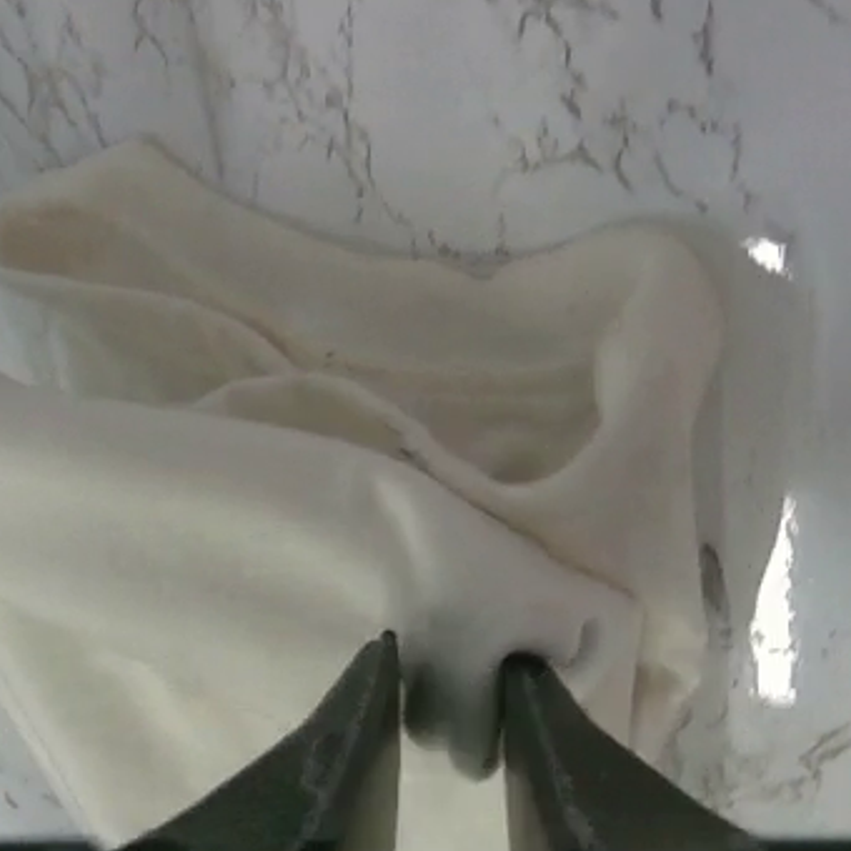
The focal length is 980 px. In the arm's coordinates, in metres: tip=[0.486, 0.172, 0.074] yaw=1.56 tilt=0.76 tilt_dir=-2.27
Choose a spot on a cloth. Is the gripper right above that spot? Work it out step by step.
Cloth: pixel (309, 446)
Where the gripper would land: (451, 667)
Error right in the picture ≈ -0.033 m
Error up in the picture ≈ 0.027 m
Picture right, in the arm's axes = (cos(yaw), sin(yaw)) = (cos(1.56), sin(1.56)) = (0.011, 1.000)
Picture up, in the arm's axes = (-sin(yaw), cos(yaw)) = (-1.000, 0.011)
Move = error right × picture right + error up × picture up = -0.033 × (0.011, 1.000) + 0.027 × (-1.000, 0.011) = (-0.027, -0.033) m
New position = tip + move = (0.486, 0.172) + (-0.027, -0.033) = (0.459, 0.139) m
Distance to move = √((-0.027)² + (-0.033)²) = 0.043 m
Lined up (within 0.02 m)? 0.043 ≥ 0.02, so no
